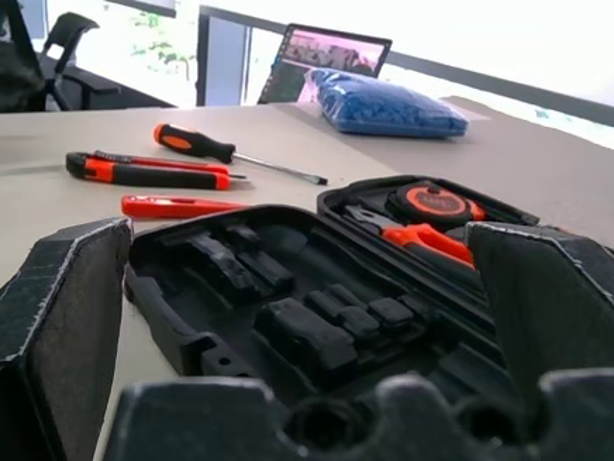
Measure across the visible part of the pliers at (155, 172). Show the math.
True span ≈ 13.7 cm
Opposite edges: (67, 163), (232, 181)
Span in pixels = √((232 − 67)² + (181 − 163)²) = 166 px
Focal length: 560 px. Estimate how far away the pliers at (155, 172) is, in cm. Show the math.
Distance from the camera = focal length × true span / span in pixels = 560 × 13.7 / 166 = 46.2 cm
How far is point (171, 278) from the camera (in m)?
0.326
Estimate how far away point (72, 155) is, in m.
0.461
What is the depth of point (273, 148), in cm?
61.0
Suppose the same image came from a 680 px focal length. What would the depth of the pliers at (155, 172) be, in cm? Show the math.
Distance from the camera = focal length × true span / span in pixels = 680 × 13.7 / 166 = 56.1 cm
